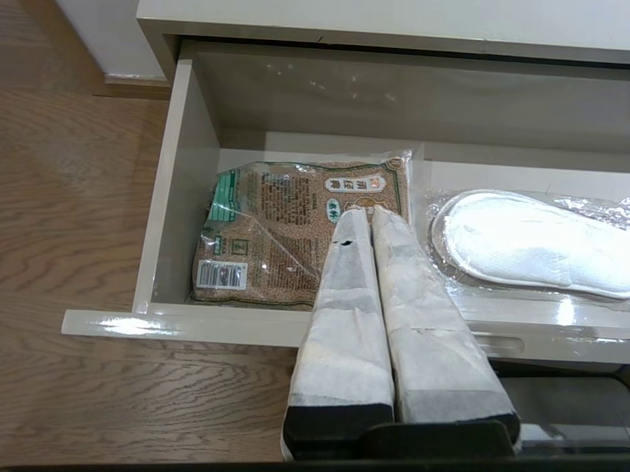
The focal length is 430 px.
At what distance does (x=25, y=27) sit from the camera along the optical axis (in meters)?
1.203

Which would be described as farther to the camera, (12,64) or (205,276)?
(12,64)

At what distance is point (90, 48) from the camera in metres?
0.986

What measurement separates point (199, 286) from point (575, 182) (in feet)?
1.703

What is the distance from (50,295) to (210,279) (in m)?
0.688

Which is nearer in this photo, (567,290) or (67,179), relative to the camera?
(567,290)

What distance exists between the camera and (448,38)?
39.7 cm

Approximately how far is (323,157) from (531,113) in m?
0.271

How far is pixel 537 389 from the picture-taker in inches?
24.92

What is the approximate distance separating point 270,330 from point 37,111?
108.5 cm

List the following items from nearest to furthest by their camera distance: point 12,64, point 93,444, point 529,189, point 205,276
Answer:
point 205,276 → point 529,189 → point 93,444 → point 12,64

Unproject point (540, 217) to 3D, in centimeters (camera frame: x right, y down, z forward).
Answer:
(28.6, -2.3, 52.7)

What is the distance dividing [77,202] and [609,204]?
3.525 ft

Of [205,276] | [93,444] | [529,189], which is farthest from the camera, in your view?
[93,444]

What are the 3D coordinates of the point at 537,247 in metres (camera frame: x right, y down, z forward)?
(0.277, 0.014, 0.515)

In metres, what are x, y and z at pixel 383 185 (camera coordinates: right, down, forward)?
(0.090, -0.066, 0.555)

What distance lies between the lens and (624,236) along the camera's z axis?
0.525 meters

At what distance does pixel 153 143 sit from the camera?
42.14 inches

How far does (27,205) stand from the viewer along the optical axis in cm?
102.7

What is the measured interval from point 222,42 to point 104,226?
710 millimetres

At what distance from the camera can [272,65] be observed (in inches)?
18.04

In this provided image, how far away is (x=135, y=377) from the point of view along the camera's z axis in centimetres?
89.9

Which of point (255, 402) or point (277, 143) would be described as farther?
point (255, 402)
